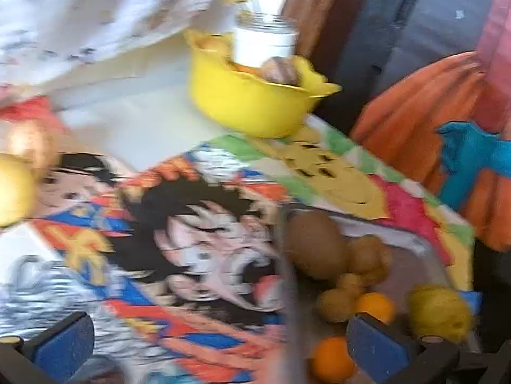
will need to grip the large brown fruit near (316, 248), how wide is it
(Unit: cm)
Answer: 6.5 cm
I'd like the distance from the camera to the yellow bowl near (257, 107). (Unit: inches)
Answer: It's 18.6 in away.
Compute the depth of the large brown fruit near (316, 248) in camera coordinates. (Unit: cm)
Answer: About 32.7 cm from the camera.
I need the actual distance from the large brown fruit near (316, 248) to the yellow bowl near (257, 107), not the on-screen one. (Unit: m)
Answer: Close to 0.219 m.
